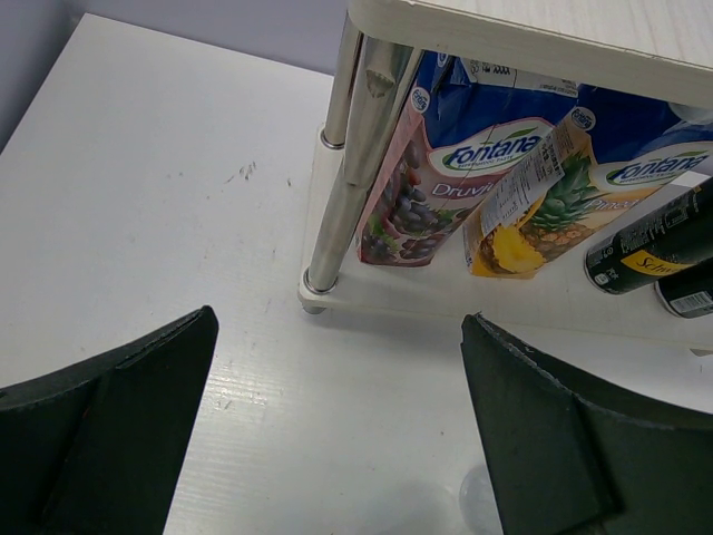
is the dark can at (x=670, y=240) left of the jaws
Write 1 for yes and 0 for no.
0

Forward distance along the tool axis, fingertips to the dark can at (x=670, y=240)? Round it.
about 0.17 metres

